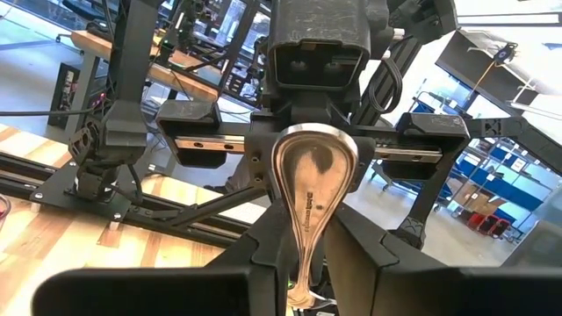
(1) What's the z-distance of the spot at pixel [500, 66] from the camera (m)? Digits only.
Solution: 4.424
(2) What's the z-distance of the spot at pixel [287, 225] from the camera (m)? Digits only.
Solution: 0.081
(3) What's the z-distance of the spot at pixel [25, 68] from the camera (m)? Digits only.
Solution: 2.623
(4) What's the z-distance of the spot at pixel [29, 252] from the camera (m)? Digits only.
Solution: 0.355
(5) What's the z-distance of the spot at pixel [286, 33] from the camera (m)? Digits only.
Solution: 0.124
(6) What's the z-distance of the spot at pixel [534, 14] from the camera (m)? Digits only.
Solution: 2.691
